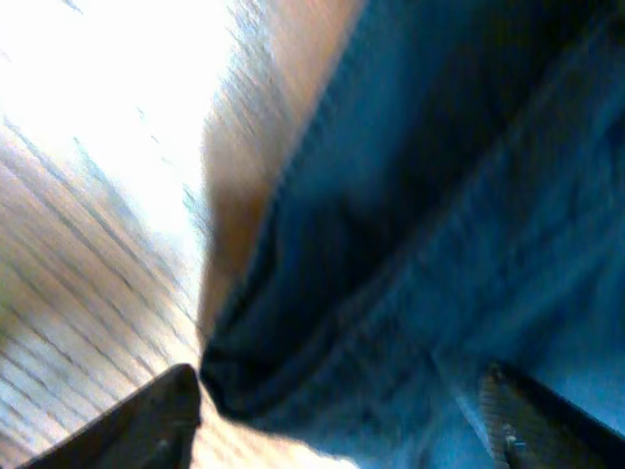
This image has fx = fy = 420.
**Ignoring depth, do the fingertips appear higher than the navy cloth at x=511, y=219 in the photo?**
no

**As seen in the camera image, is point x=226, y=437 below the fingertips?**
yes

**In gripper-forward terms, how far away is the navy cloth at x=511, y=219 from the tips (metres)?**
approx. 0.006 metres

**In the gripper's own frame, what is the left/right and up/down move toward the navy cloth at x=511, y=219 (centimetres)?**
3.4 centimetres right; 3.8 centimetres up

